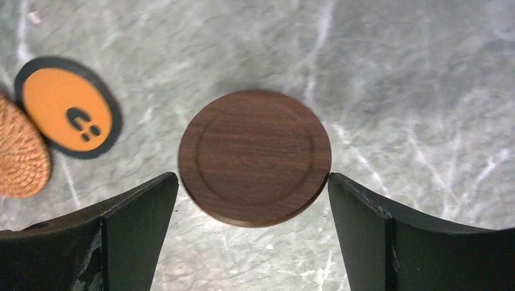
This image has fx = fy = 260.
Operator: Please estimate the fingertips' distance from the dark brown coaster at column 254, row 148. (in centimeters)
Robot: 1.8 cm
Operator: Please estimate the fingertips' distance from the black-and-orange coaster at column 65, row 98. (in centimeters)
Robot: 16.8 cm
